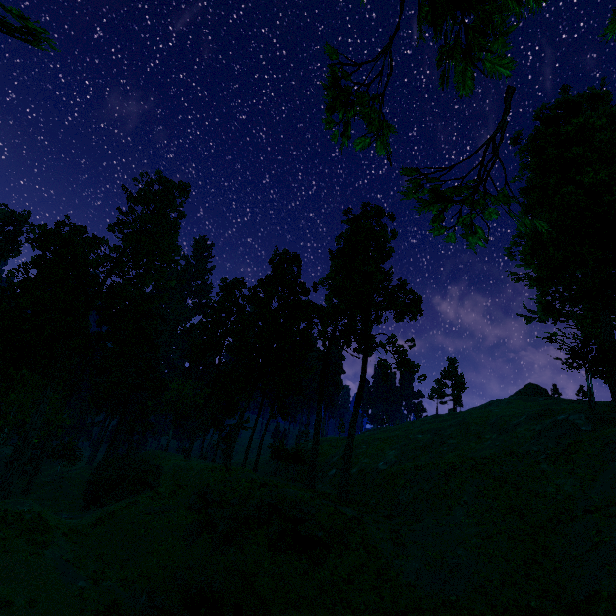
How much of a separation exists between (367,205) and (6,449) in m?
99.2

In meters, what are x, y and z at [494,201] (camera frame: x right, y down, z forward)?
(1.56, -0.89, 2.63)

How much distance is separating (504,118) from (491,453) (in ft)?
126

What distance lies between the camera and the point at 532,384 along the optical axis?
6267 cm

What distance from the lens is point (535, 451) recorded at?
29.8 meters

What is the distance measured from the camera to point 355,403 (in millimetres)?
35532

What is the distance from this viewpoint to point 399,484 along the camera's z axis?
32.4m

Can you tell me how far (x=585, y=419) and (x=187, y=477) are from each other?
41.0m

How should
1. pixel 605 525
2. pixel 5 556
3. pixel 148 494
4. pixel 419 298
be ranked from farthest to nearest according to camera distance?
1. pixel 419 298
2. pixel 148 494
3. pixel 5 556
4. pixel 605 525

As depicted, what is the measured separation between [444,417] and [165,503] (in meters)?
46.3

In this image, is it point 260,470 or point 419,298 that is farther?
point 260,470

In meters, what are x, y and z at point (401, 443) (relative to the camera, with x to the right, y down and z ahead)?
(13.19, 18.99, 44.27)

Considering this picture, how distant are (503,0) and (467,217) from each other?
1.48 metres

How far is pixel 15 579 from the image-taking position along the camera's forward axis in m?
19.5

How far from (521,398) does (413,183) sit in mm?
69905

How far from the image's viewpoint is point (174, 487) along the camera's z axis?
3175cm

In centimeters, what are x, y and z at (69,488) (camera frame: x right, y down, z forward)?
(-3987, 3019, 5282)

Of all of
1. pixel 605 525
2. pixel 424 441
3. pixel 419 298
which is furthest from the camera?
pixel 424 441

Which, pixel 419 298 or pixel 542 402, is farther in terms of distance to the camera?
pixel 542 402

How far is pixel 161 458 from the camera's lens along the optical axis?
4595 centimetres

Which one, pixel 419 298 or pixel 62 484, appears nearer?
pixel 419 298

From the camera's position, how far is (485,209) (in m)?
2.74

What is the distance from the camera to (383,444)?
46022 mm
